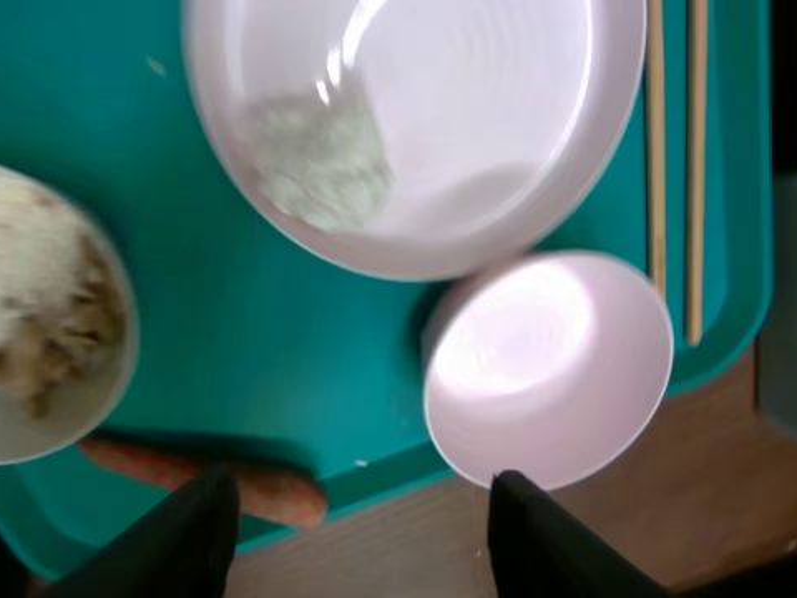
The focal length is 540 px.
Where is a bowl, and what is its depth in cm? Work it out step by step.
Position in the image: (550, 333)
Opposite edges: (428, 373), (670, 367)
Size in the image = √((670 − 428)² + (373 − 367)²) = 242 px
Actual size ≈ 11.6 cm
Distance = focal length × actual size / size in the image = 540 × 11.6 / 242 = 25.9 cm
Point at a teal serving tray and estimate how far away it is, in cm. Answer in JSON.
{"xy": [29, 83], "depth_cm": 21.0}
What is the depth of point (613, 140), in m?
0.240
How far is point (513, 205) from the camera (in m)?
0.256
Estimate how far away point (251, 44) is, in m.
0.212
